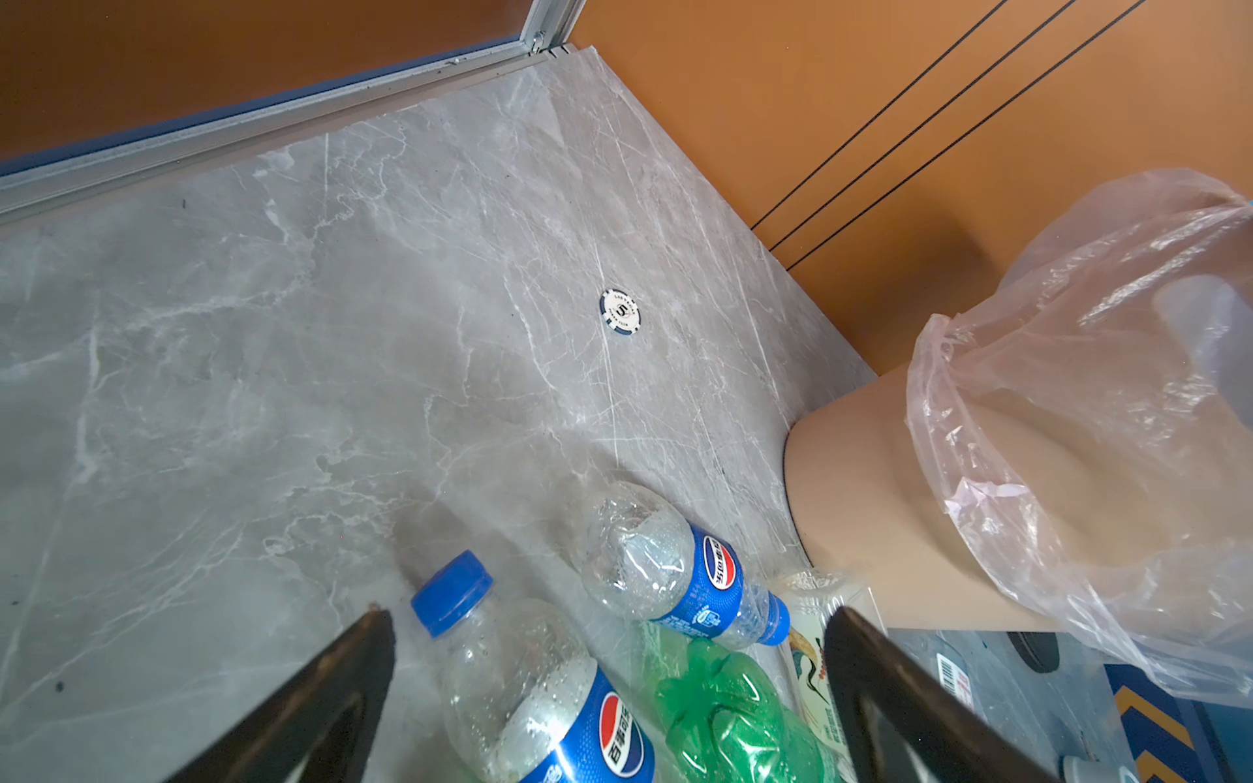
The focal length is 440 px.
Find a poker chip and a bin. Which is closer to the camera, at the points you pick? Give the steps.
Poker chip: pixel (620, 312), depth ≈ 36.2 cm
Bin: pixel (881, 488), depth ≈ 32.1 cm
Depths: 32.1 < 36.2
Closer: bin
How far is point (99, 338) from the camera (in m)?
0.180
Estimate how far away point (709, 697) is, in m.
0.212
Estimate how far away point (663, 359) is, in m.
0.372
